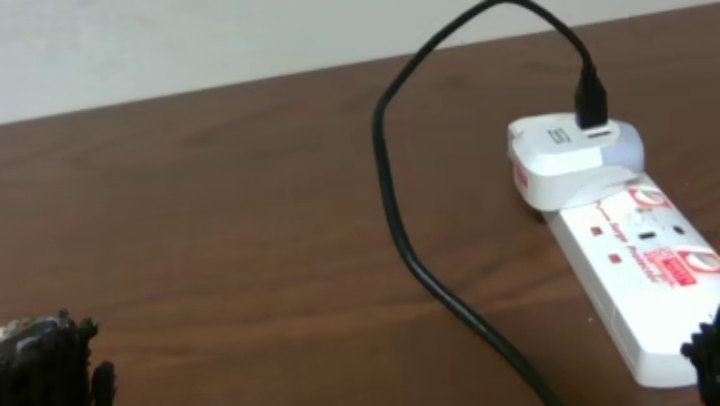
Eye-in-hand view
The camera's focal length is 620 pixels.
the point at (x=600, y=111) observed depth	34.4 cm
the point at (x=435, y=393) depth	29.6 cm
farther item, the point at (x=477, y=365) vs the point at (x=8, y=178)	the point at (x=8, y=178)
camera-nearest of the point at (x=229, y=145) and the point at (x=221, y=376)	the point at (x=221, y=376)
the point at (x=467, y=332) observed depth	32.1 cm
